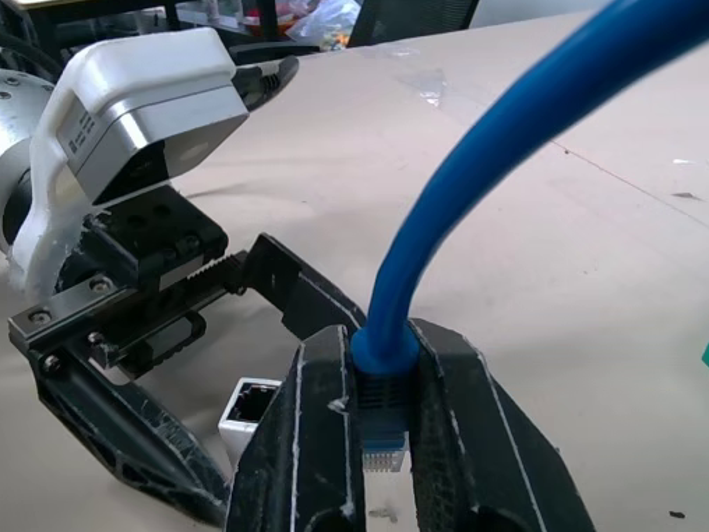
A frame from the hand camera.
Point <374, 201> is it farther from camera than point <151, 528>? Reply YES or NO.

YES

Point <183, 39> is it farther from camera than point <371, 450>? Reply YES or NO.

YES

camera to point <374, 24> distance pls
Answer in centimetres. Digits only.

104.4

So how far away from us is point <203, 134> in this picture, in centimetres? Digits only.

14.3

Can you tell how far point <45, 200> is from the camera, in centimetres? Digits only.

15.3

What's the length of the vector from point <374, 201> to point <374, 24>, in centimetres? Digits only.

83.7

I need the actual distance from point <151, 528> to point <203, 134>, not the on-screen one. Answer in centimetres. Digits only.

11.3

